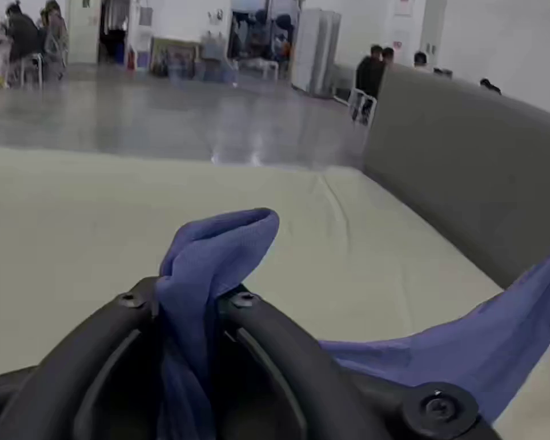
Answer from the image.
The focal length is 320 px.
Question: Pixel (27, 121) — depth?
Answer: approx. 2.32 metres

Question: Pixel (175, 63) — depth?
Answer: approx. 5.40 metres

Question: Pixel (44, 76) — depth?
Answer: approx. 3.70 metres

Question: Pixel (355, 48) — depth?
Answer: approx. 7.18 metres

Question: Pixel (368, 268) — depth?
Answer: approx. 0.89 metres

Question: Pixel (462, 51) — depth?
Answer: approx. 6.10 metres

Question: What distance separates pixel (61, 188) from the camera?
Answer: approx. 0.83 metres

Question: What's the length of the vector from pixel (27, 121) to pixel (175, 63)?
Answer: approx. 3.75 metres

